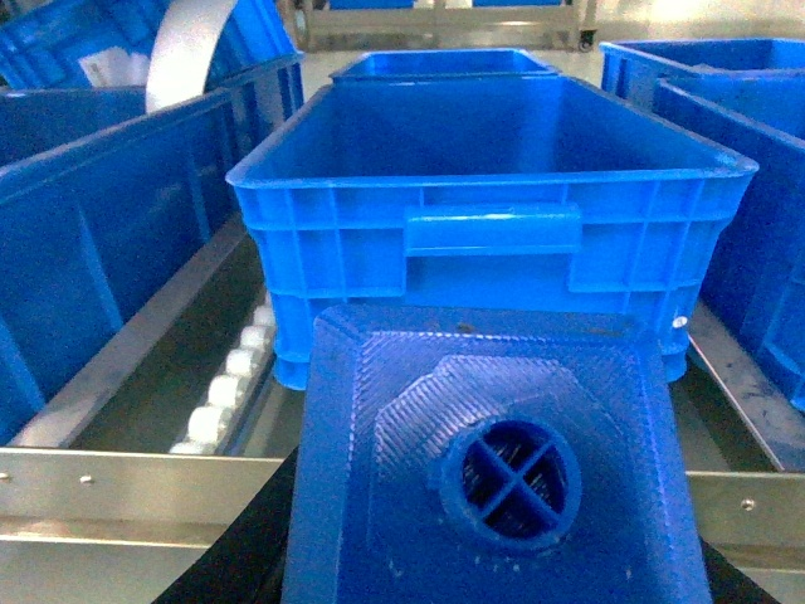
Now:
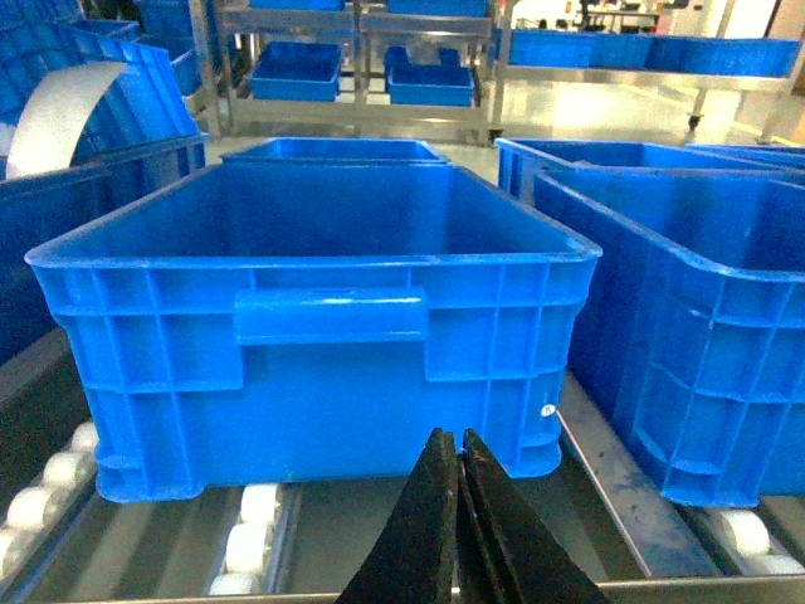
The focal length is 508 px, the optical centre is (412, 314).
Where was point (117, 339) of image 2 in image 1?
[301, 251]
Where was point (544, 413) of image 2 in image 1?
[675, 324]
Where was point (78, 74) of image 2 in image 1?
[202, 0]
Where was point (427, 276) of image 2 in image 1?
[578, 192]
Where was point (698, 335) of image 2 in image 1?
out of view
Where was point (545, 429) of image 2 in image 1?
[674, 340]
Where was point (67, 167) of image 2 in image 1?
[201, 94]
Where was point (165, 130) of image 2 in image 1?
[268, 50]
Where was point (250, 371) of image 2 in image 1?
[409, 280]
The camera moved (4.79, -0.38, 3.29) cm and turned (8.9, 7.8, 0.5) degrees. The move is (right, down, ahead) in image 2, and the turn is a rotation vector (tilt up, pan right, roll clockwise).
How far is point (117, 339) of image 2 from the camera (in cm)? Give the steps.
In image 1: (301, 251)
Lens distortion: small
With the camera's turn undone = (301, 251) rotated by (-8.9, -7.8, -0.5) degrees = (227, 331)
Parallax in x = 227 − 117 = 110 px
Pixels from centre = 227 − 412 = -185 px
Depth = (focal length × move right − pixels from centre × move ahead) / parallax = (508 × 4.79 − (-185) × 3.29) / 110 = (2433.32 − (-608.65)) / 110 = 3041.97 / 110 = 27.7 cm
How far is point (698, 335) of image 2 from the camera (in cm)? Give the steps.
In image 1: out of view, so can't triangulate
Depth by eye ≈ 29.4 cm
